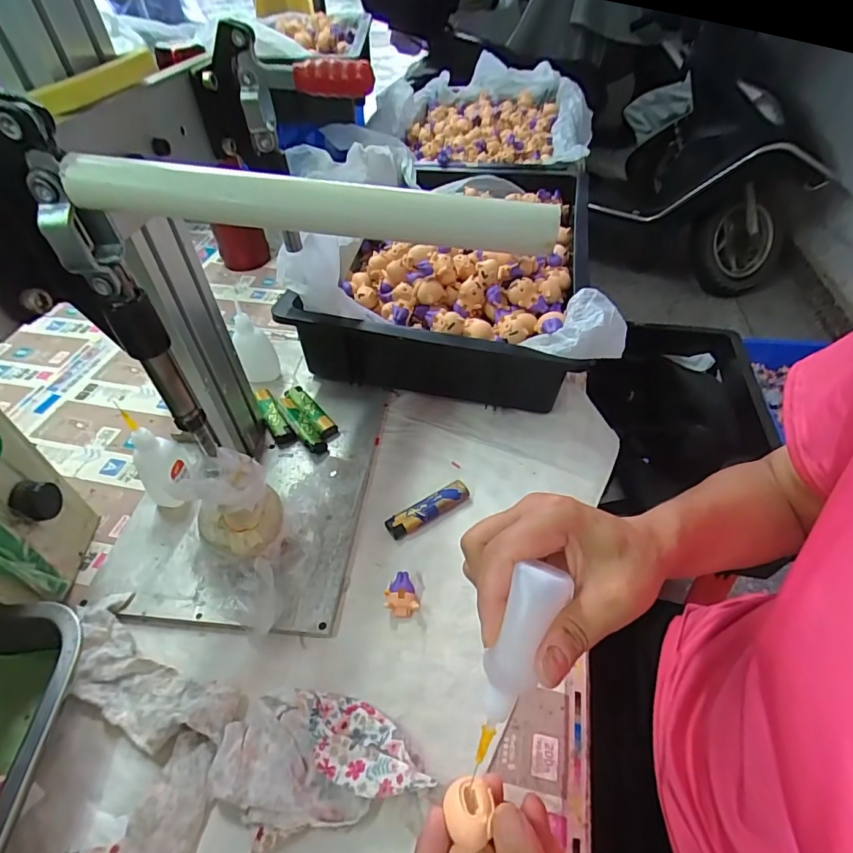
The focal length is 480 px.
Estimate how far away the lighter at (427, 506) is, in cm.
43.3
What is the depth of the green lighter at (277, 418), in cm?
50.8
